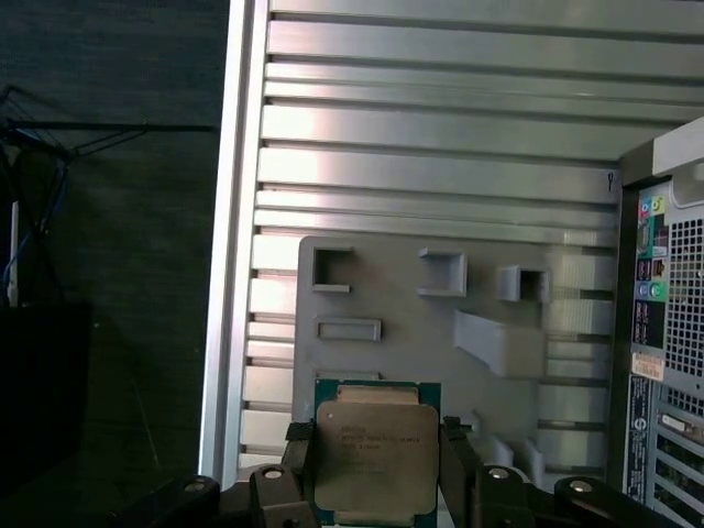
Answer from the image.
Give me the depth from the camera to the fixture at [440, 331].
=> Approximately 0.387 m
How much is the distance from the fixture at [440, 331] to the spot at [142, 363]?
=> Approximately 1.119 m
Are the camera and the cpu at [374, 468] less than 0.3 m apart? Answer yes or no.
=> Yes
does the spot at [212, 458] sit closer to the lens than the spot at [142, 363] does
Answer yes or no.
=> Yes
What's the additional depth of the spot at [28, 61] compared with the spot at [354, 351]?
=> Approximately 0.917 m
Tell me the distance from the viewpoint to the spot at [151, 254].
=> Approximately 1.266 m
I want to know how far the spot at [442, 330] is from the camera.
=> Approximately 0.387 m
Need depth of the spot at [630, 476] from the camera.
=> Approximately 0.374 m
